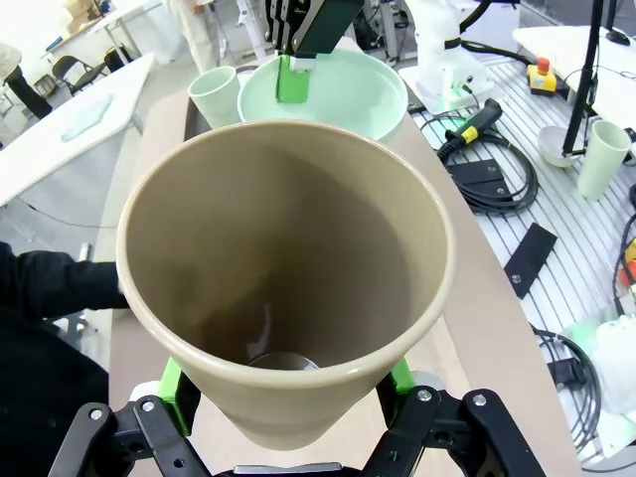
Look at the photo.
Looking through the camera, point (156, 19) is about 297 cm away.
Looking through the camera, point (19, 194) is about 99 cm away.
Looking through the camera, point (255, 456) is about 37 cm away.
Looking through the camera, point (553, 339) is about 47 cm away.
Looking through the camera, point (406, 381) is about 11 cm away.
